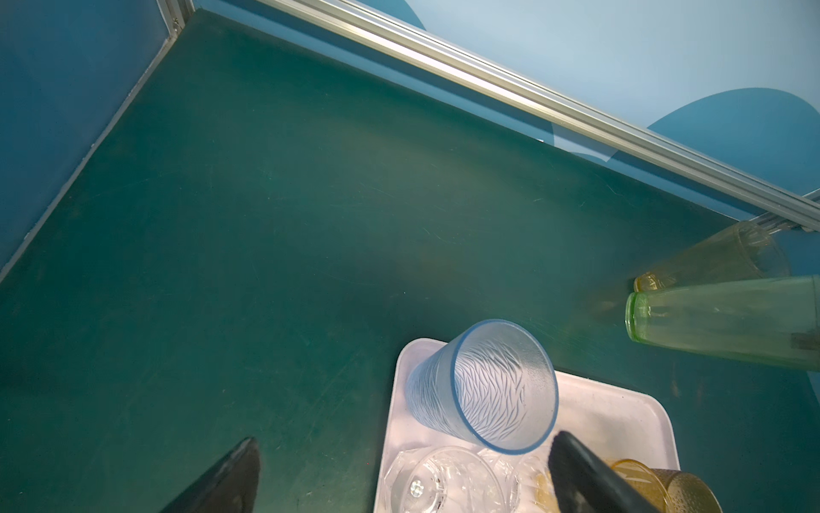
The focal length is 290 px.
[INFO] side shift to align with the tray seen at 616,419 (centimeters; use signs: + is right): +27.7
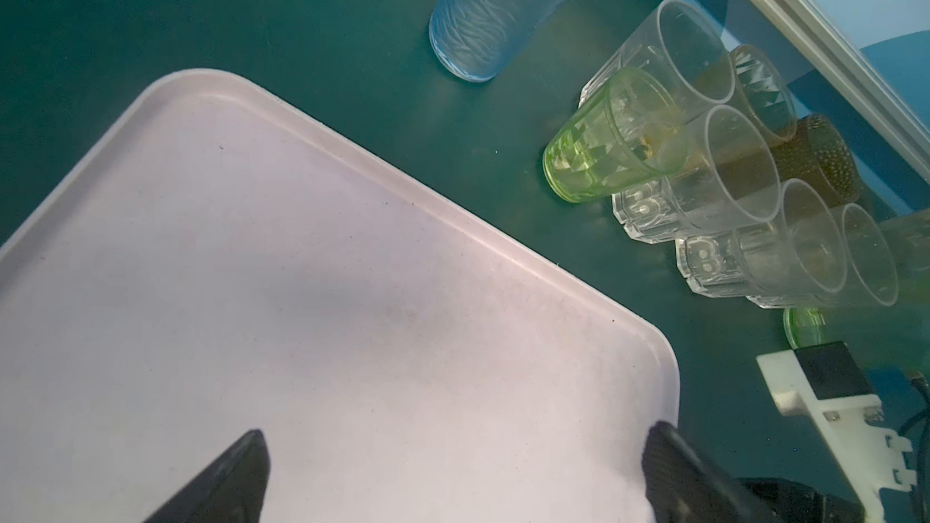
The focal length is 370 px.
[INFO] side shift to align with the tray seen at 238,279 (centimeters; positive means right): -10.6
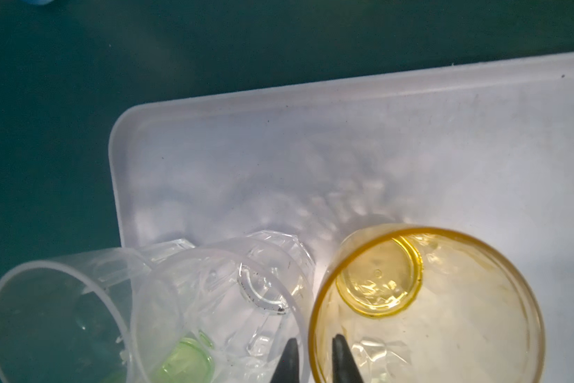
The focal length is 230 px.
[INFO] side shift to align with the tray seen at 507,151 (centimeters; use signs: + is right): +12.9
